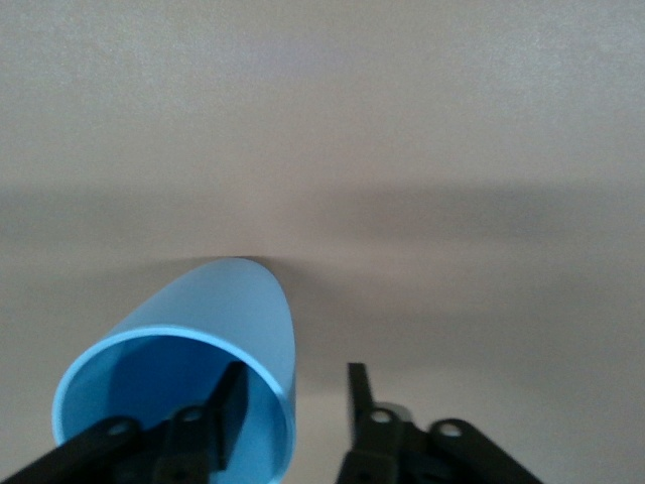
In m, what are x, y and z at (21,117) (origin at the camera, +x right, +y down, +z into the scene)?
(-0.155, -0.065, 0.198)

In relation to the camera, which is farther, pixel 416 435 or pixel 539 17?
pixel 539 17

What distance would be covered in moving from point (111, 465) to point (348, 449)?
0.193 m

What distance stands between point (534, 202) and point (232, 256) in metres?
0.171

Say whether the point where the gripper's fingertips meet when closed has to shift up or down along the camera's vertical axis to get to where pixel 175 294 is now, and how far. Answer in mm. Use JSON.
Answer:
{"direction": "up", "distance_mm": 40}

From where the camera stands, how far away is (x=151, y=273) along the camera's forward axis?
22.3cm

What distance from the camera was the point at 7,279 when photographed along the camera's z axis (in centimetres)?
22.3

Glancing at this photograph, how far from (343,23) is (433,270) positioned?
13.8cm

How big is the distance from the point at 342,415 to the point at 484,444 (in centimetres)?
16.5

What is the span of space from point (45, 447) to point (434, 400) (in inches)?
10.19

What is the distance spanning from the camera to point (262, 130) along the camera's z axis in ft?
0.660

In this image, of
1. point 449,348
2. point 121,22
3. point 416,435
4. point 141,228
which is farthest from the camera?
point 449,348

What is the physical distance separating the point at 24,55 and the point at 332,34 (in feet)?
0.495

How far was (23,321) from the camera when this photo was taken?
0.756 ft

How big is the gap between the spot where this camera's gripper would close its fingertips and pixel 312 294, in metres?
0.071

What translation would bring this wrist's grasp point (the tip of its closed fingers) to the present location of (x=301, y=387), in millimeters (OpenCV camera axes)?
(-4, 31, 82)

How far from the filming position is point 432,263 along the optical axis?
22.3 centimetres

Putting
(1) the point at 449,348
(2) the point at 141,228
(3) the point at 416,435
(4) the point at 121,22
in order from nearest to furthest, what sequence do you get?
(3) the point at 416,435 < (4) the point at 121,22 < (2) the point at 141,228 < (1) the point at 449,348

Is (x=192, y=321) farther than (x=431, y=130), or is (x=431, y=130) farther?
(x=431, y=130)

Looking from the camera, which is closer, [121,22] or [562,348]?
[121,22]

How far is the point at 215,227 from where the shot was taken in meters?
0.216

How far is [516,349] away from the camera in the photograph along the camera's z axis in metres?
0.240

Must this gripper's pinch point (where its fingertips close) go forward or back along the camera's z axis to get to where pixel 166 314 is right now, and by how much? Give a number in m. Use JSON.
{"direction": "back", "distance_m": 0.037}

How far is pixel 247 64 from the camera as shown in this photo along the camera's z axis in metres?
0.192

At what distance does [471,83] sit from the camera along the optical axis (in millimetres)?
196

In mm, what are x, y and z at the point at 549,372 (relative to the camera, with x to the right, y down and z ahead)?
(143, 82, 245)

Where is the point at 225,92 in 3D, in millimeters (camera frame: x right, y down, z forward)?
(-50, -76, 196)
